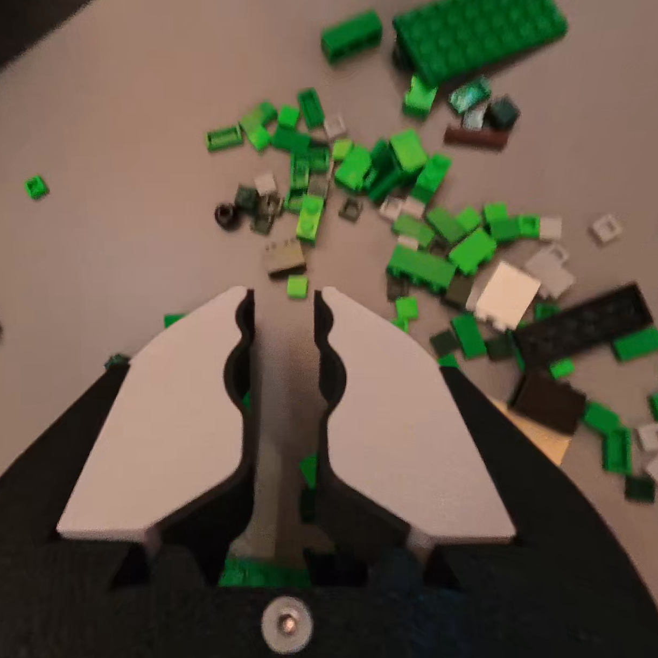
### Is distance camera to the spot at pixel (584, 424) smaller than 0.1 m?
no

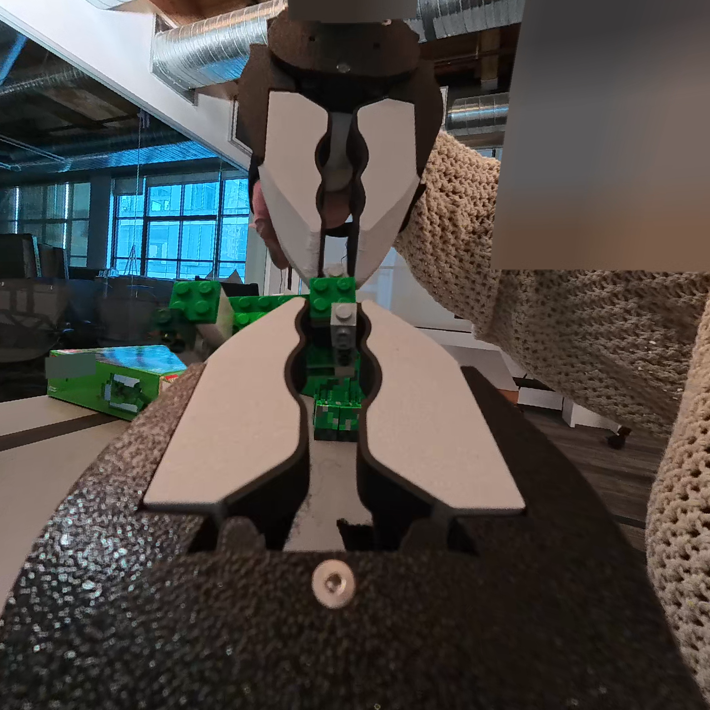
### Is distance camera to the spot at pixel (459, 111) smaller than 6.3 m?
yes

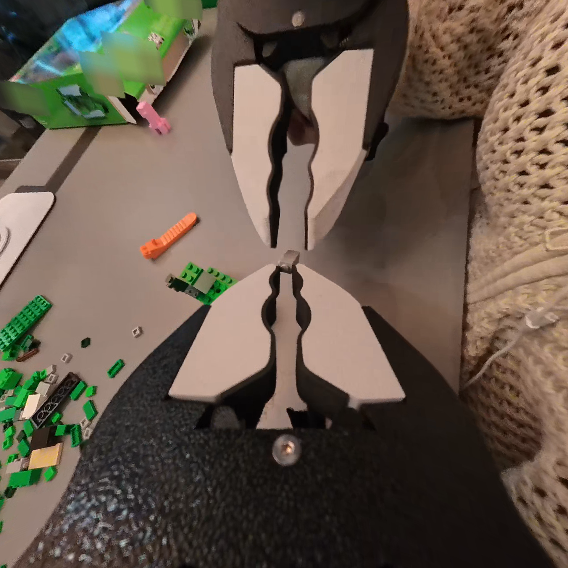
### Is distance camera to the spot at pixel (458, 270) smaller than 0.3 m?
yes

